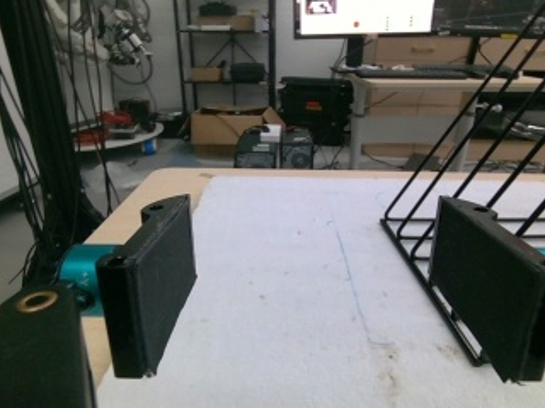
Between the spot at (114, 306) and the spot at (343, 230), which is at greater depth? Tell me briefly. -> The spot at (343, 230) is the farther one.
Q: distance between the spot at (114, 306) and the spot at (65, 172), in m? Tell me briefly. -> Straight line: 1.21 m.
Depth-wise, which is further back, the spot at (65, 172) or the spot at (324, 147)? Tell me briefly. -> the spot at (324, 147)
